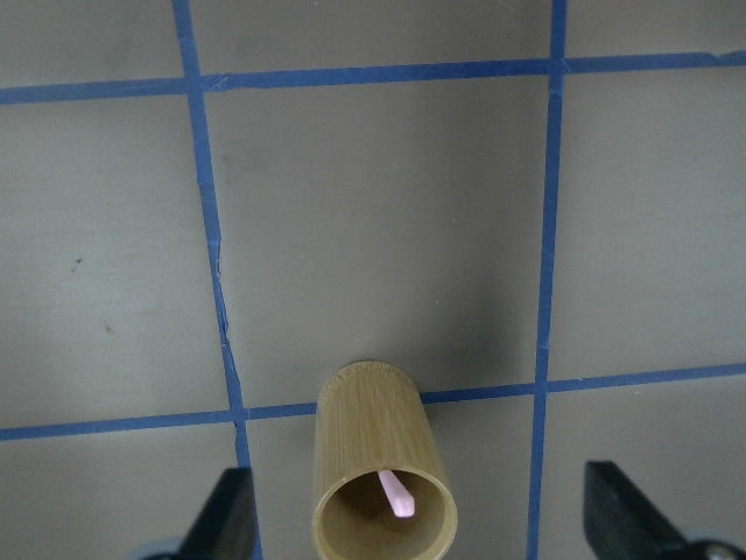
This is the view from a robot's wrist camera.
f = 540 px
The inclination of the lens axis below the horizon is 72°.
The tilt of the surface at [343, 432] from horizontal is 90°.
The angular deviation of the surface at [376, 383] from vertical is 0°.
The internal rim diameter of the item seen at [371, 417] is 7.2 centimetres.
